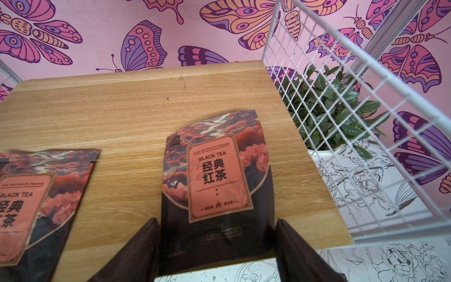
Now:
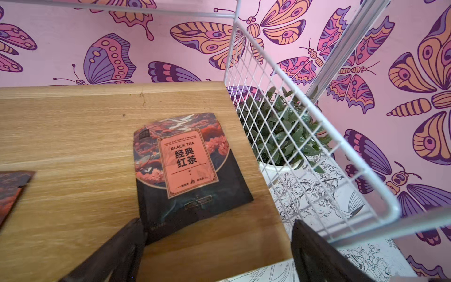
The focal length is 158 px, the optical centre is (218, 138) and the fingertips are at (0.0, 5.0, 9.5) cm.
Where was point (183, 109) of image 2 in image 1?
[223, 91]
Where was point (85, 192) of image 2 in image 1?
[143, 169]
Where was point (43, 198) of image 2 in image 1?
[110, 172]
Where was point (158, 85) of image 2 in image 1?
[196, 68]
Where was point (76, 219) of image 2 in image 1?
[139, 192]
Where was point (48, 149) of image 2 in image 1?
[108, 130]
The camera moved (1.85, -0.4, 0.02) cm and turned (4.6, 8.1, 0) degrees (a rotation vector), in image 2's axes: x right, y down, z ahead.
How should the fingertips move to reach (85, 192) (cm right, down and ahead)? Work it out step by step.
Same point in image 1: (143, 169)
Lens distortion: small
Without the rotation = (143, 169) rotated by (-4.6, -8.1, 0) degrees = (111, 186)
Shift in x = 111 − 85 = 26 px
Pixels from centre = 111 − 218 = -107 px
Depth = (focal length × move right − pixels from centre × move ahead) / shift = (158 × 1.85 − (-107) × 0.02) / 26 = (292.3 − (-2.14)) / 26 = 294.44 / 26 = 11.3 cm
Right of the camera ≈ -9.5 cm
Down from the camera ≈ 3.6 cm
From the fingertips = (right, down, depth) − fingertips = (-9.5, 3.6, 11.3) − (0.0, 5.0, 9.5) = (-9.5, -1.4, 1.8) cm
Between the fingers? no
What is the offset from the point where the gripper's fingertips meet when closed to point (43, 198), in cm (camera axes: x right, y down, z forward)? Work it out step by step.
Same point in image 1: (110, 172)
Lens distortion: small
Without the rotation = (110, 172) rotated by (-4.6, -8.1, 0) degrees = (70, 191)
Shift in x = 70 − 43 = 27 px
Pixels from centre = 70 − 218 = -148 px
Depth = (focal length × move right − pixels from centre × move ahead) / shift = (158 × 1.85 − (-148) × 0.02) / 27 = (292.3 − (-2.96)) / 27 = 295.26 / 27 = 10.9 cm
Right of the camera ≈ -12.1 cm
Down from the camera ≈ 3.9 cm
From the fingertips = (right, down, depth) − fingertips = (-12.1, 3.9, 10.9) − (0.0, 5.0, 9.5) = (-12.1, -1.1, 1.4) cm
Between the fingers? no
